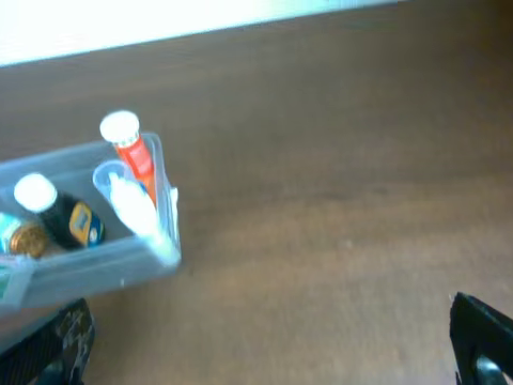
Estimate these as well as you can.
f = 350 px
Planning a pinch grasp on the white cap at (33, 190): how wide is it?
Best guess: 3.6 centimetres.
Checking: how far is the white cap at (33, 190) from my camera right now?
About 31.8 centimetres.
